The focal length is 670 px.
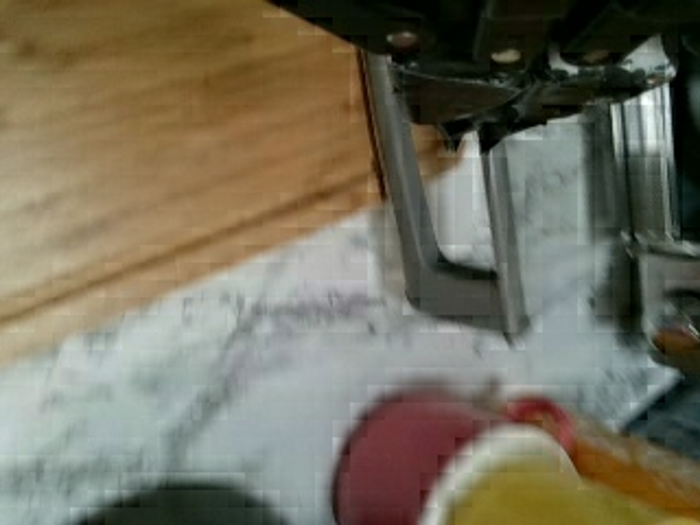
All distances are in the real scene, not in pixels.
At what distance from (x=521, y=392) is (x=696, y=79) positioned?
0.724ft

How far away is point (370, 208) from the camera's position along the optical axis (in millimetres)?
373

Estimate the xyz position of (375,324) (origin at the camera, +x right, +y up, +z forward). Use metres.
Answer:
(0.014, -0.035, 0.380)

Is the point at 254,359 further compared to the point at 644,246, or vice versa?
the point at 644,246

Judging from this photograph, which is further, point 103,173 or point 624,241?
point 624,241

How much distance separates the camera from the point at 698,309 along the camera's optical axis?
410mm

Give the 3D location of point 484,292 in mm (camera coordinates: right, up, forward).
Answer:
(65, -14, 327)

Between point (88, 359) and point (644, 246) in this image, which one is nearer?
point (88, 359)

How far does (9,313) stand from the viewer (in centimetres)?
27.2

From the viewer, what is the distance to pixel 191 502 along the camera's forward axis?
0.324m

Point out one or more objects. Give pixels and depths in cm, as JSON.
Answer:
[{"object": "handle", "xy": [447, 219], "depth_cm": 40.2}]

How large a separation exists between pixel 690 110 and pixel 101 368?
1.202 feet

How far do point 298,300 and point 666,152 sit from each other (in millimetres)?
254

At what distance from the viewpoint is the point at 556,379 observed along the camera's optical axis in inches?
18.23

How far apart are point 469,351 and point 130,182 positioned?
23.1 cm

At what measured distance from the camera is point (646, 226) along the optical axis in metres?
0.439

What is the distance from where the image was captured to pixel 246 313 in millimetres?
338

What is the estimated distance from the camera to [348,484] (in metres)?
0.361
